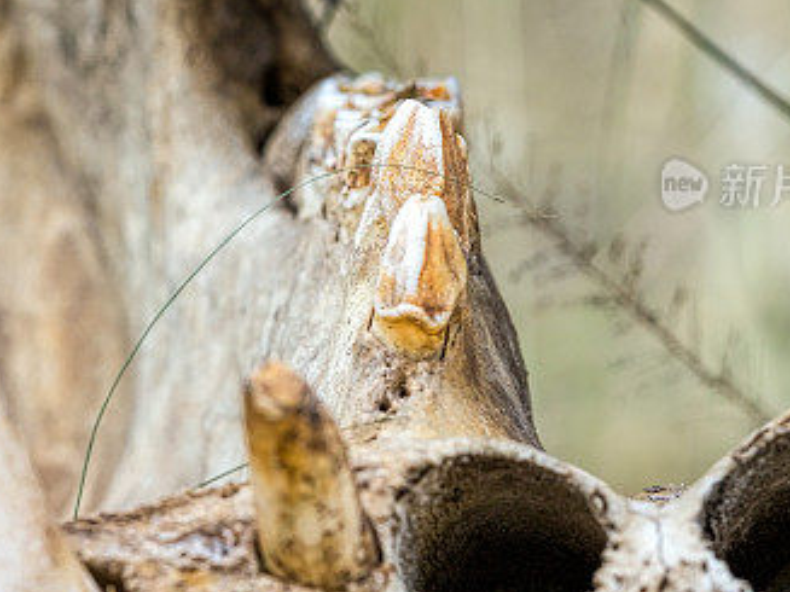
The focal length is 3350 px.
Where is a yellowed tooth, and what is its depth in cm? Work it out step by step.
Position in the image: (303, 484)
Edge pixels: (269, 363), (332, 590)
Apparent span = √((332 − 269)² + (590 − 363)²) = 236 px
Actual span ≈ 6.0 cm
Distance = focal length × actual span / apparent span = 3350 × 6.0 / 236 = 85.2 cm
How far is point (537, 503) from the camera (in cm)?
91.8
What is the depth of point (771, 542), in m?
0.934
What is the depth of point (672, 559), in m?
0.883
